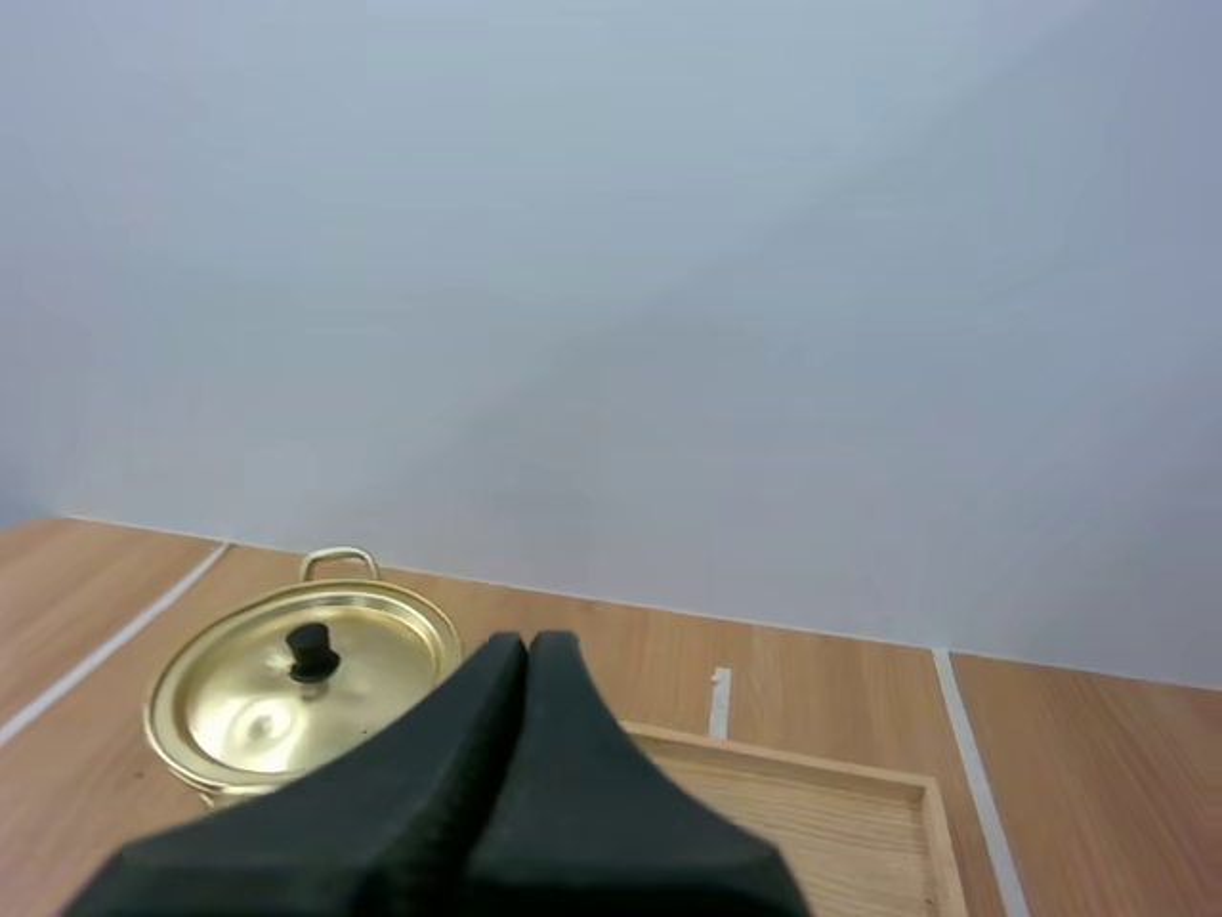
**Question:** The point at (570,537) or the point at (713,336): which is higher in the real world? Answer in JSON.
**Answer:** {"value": "point at (713,336)"}

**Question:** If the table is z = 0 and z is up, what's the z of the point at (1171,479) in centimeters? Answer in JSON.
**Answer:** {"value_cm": 16}

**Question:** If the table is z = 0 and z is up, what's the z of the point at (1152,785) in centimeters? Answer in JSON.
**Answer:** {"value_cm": 0}

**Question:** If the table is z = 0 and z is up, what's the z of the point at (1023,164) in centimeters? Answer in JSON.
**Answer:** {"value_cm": 35}

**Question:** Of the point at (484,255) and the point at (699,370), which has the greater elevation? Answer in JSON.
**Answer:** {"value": "point at (484,255)"}

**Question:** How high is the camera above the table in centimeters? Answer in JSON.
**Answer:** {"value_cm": 38}

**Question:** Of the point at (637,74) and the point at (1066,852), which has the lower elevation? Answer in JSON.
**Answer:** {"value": "point at (1066,852)"}

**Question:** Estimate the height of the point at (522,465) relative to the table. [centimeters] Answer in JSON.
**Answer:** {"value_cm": 12}

